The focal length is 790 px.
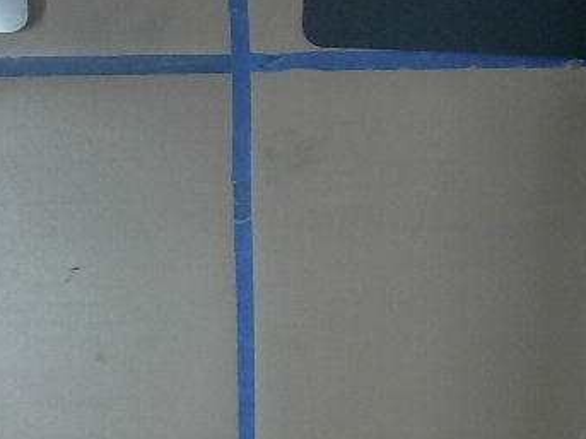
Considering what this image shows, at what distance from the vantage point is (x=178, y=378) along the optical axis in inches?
17.85

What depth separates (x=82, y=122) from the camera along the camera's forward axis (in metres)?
0.428

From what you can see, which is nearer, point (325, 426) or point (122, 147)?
point (122, 147)

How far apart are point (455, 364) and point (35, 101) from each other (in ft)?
0.902

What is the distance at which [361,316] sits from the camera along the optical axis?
450 millimetres

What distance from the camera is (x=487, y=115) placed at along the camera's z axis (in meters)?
0.432

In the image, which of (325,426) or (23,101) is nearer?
(23,101)

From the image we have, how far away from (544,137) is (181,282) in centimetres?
21.4

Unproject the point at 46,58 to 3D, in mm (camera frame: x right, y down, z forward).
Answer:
(-129, -84, 422)

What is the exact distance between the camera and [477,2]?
421 millimetres

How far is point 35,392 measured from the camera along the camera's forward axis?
45.3cm

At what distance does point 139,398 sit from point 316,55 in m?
0.218

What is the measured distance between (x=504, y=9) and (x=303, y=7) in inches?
4.15

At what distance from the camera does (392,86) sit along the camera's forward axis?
42.8cm

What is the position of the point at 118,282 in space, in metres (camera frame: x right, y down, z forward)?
(-0.097, 0.035, 0.443)

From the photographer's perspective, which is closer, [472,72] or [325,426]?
[472,72]

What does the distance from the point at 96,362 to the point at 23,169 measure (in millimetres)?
115

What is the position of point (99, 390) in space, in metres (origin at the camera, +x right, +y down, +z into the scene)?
(-0.111, 0.098, 0.454)

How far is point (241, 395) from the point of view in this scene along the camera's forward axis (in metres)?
0.456

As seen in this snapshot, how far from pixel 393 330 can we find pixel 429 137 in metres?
0.111

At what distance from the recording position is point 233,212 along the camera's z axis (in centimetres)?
43.8
